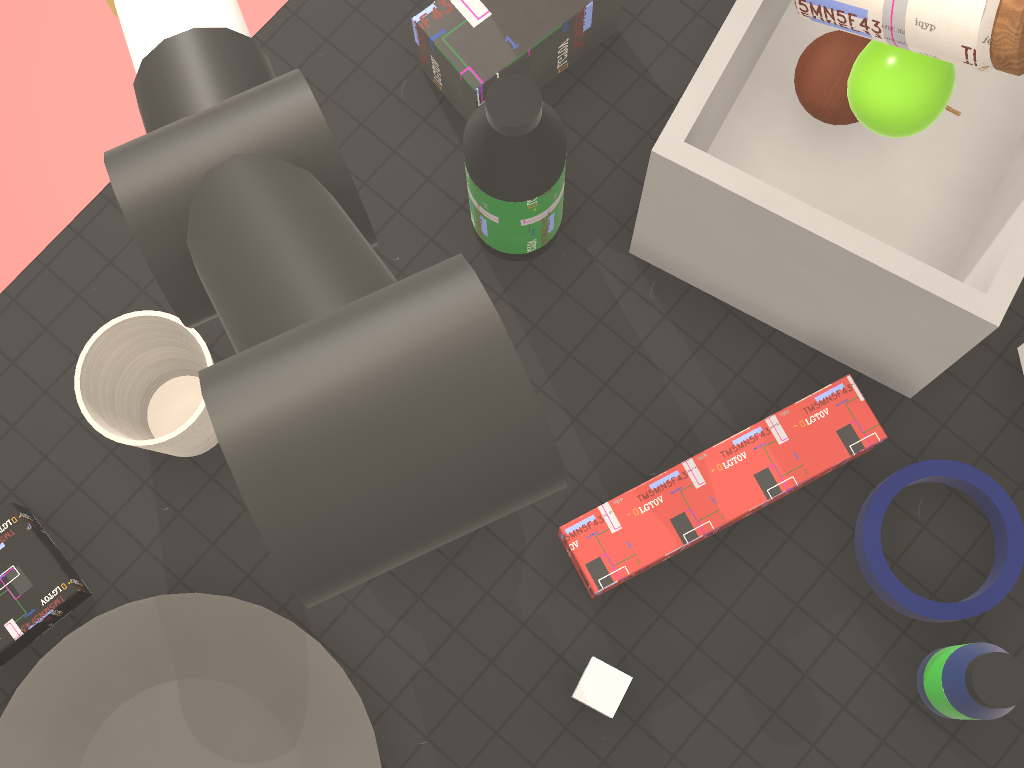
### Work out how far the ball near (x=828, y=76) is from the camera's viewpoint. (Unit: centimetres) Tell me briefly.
Depth: 86.8 cm.

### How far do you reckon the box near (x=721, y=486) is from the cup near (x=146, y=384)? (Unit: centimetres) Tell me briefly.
Approximately 35.8 cm.

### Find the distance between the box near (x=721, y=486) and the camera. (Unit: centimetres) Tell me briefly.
Maybe 82.7 cm.

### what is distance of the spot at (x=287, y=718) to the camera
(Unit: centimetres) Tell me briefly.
About 83.5 cm from the camera.

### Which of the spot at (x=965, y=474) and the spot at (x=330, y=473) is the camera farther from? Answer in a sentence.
The spot at (x=965, y=474) is deeper.

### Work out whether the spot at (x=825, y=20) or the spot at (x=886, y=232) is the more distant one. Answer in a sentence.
The spot at (x=886, y=232) is farther.

